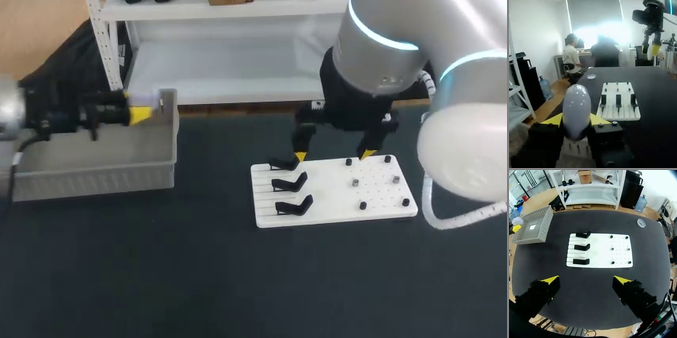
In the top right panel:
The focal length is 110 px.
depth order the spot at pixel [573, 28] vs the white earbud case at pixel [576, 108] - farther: the spot at pixel [573, 28]
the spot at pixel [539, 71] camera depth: 6.9 ft
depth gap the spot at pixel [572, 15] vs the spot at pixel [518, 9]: 4.4 ft
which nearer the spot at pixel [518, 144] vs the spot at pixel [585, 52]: the spot at pixel [518, 144]
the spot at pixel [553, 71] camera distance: 8.4 ft
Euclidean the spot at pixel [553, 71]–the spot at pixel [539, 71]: 1.6 ft
